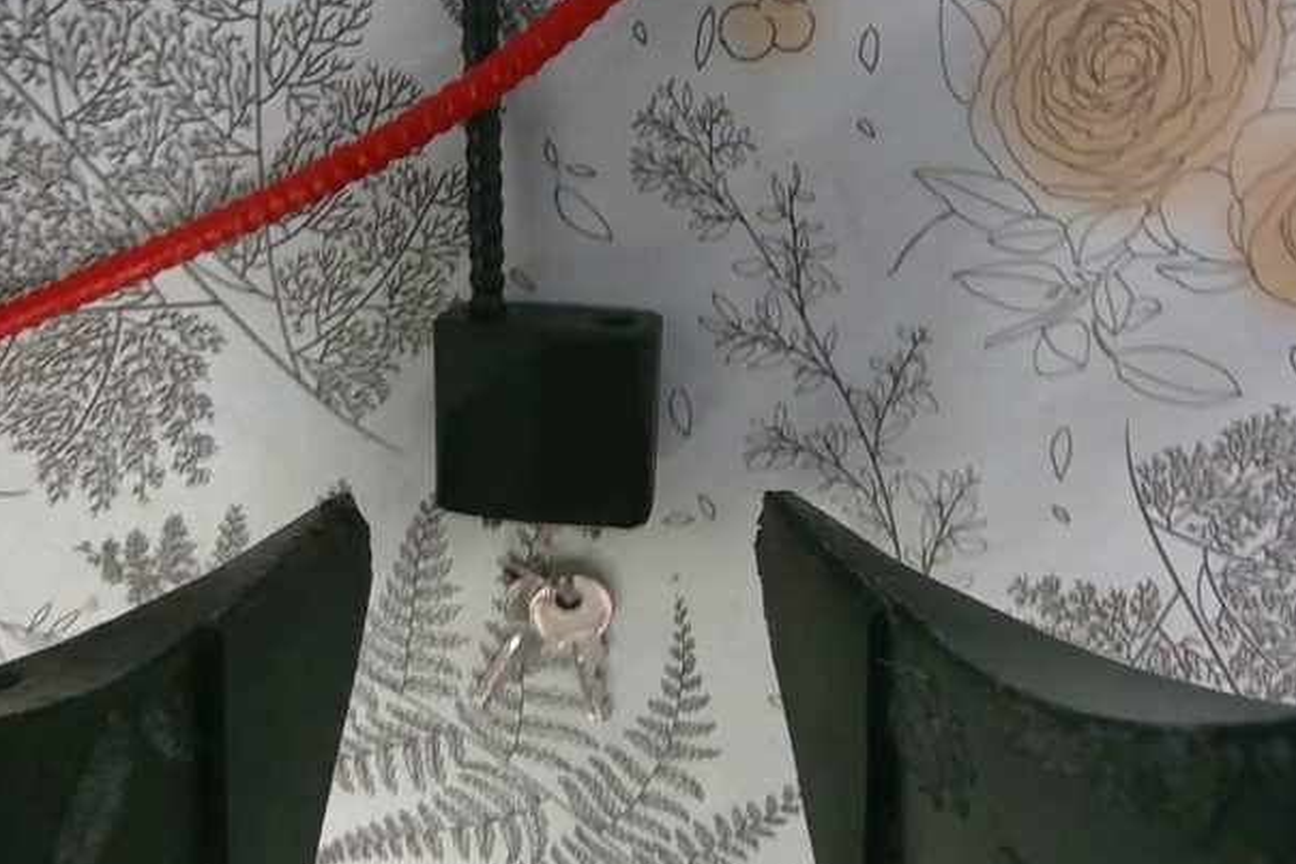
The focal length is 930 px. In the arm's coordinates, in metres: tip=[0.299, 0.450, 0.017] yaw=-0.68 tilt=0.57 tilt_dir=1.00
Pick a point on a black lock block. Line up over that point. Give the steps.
Black lock block: at (541, 371)
Going straight down, the gripper lands at: (561, 508)
Error right in the image ~ -0.002 m
Error up in the image ~ 0.026 m
Image right, in the arm's axes = (cos(yaw), sin(yaw)) = (cos(-0.68), sin(-0.68)) = (0.778, -0.629)
Image up, in the arm's axes = (-sin(yaw), cos(yaw)) = (0.629, 0.778)
Move = error right * image right + error up * image up = -0.002 * (0.778, -0.629) + 0.026 * (0.629, 0.778) = (0.015, 0.021) m
Target = tip + move = (0.299, 0.450) + (0.015, 0.021) = (0.314, 0.471) m
Distance to move = sqrt(0.015**2 + 0.021**2) = 0.026 m
Lined up to begin with (within 0.02 m)? 0.026 >= 0.02, so no
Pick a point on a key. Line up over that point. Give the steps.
Key: at (573, 603)
Going straight down, the gripper lands at: (561, 508)
Error right in the image ~ 0.001 m
Error up in the image ~ -0.024 m
Image right, in the arm's axes = (cos(yaw), sin(yaw)) = (cos(-0.68), sin(-0.68)) = (0.778, -0.629)
Image up, in the arm's axes = (-sin(yaw), cos(yaw)) = (0.629, 0.778)
Move = error right * image right + error up * image up = 0.001 * (0.778, -0.629) + (-0.024) * (0.629, 0.778) = (-0.014, -0.019) m
Target = tip + move = (0.299, 0.450) + (-0.014, -0.019) = (0.285, 0.431) m
Distance to move = sqrt((-0.014)**2 + (-0.019)**2) = 0.024 m
Lined up to begin with (within 0.02 m)? 0.024 >= 0.02, so no
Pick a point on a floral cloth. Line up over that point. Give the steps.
Floral cloth: at (996, 138)
Going straight down, the gripper lands at: (561, 508)
Error right in the image ~ 0.064 m
Error up in the image ~ 0.057 m
Image right, in the arm's axes = (cos(yaw), sin(yaw)) = (cos(-0.68), sin(-0.68)) = (0.778, -0.629)
Image up, in the arm's axes = (-sin(yaw), cos(yaw)) = (0.629, 0.778)
Move = error right * image right + error up * image up = 0.064 * (0.778, -0.629) + 0.057 * (0.629, 0.778) = (0.086, 0.004) m
Target = tip + move = (0.299, 0.450) + (0.086, 0.004) = (0.385, 0.454) m
Distance to move = sqrt(0.086**2 + 0.004**2) = 0.086 m
Lined up to begin with (within 0.02 m)? 0.086 >= 0.02, so no
